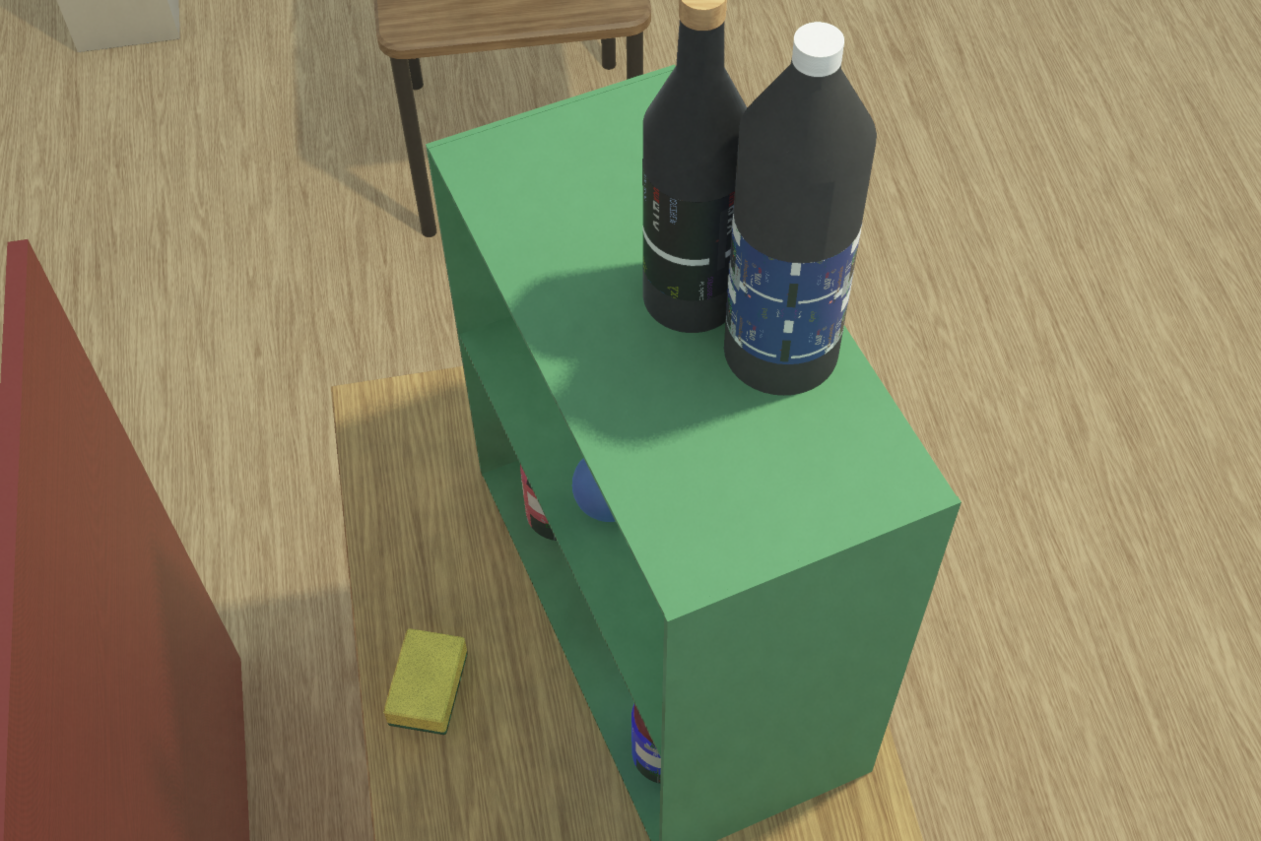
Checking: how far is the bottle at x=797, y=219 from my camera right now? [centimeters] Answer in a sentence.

Relative to the camera, the bottle at x=797, y=219 sits at a depth of 100 centimetres.

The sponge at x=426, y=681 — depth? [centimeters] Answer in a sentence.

The picture puts the sponge at x=426, y=681 at a depth of 156 centimetres.

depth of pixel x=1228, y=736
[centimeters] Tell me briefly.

Along the camera's viewing axis, pixel x=1228, y=736 is 227 centimetres out.

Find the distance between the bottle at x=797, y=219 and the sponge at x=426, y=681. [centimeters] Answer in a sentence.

The actual distance between the bottle at x=797, y=219 and the sponge at x=426, y=681 is close to 76 centimetres.

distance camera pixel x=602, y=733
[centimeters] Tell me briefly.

Pixel x=602, y=733 lies at roughly 156 centimetres from the camera.

